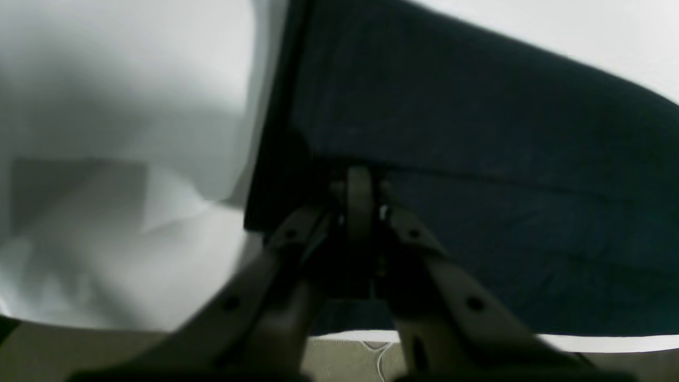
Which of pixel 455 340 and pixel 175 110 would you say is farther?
pixel 175 110

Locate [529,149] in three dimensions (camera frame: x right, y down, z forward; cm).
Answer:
(9.5, -2.1, 15.0)

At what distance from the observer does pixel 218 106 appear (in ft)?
0.472

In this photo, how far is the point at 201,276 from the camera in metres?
0.165

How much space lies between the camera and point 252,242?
163 millimetres

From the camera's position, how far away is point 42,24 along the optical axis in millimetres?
127

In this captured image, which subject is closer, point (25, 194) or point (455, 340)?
point (455, 340)

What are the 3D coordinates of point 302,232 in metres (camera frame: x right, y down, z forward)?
(-0.010, 0.011, 0.086)

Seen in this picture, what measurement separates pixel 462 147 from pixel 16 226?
0.210m

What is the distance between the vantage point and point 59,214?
148mm

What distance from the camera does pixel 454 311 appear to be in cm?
5.9

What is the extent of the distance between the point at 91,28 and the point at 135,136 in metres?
0.045

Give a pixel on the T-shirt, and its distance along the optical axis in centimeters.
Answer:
(497,123), 14.5 centimeters

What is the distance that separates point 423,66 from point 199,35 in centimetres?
9.8

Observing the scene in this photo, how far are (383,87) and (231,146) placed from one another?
0.076 metres

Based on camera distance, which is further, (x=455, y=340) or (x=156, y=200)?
(x=156, y=200)

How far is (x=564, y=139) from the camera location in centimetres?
15.2

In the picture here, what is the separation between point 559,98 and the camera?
0.480ft
